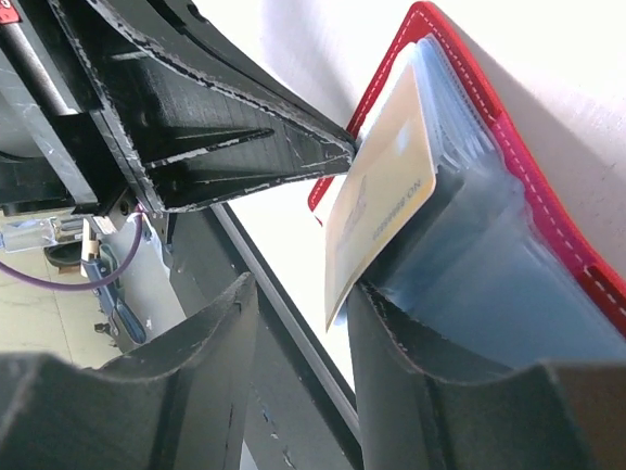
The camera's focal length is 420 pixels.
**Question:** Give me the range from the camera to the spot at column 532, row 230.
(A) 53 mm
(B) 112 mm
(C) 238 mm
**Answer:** (B) 112 mm

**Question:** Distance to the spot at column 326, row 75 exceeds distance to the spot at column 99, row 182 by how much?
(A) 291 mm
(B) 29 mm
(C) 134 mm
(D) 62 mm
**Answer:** (B) 29 mm

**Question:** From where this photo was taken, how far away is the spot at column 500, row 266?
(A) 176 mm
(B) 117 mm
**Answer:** (B) 117 mm

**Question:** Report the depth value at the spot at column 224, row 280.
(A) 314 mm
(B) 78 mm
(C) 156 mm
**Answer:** (A) 314 mm

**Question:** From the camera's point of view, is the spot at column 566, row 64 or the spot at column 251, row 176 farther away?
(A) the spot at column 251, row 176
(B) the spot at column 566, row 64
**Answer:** (A) the spot at column 251, row 176

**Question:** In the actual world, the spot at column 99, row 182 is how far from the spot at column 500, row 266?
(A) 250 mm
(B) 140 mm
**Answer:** (B) 140 mm

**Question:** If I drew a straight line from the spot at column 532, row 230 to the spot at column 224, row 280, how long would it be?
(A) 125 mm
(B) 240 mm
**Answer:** (B) 240 mm

